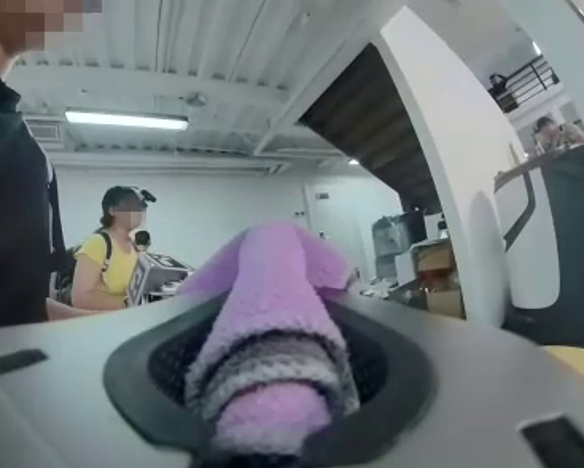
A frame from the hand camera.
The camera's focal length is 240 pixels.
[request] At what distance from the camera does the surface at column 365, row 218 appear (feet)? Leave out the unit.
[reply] 14.1
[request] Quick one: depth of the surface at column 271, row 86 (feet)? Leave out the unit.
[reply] 6.6
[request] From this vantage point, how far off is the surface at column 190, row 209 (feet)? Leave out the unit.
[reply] 10.0
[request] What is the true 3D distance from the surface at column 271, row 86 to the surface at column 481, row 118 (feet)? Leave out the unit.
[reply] 6.8
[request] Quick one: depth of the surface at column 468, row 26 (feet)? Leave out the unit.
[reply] 9.2
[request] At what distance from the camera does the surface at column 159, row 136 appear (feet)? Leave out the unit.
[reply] 8.1
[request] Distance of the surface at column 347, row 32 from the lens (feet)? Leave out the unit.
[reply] 4.0
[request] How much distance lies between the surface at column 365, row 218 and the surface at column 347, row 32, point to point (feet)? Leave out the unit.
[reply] 11.1
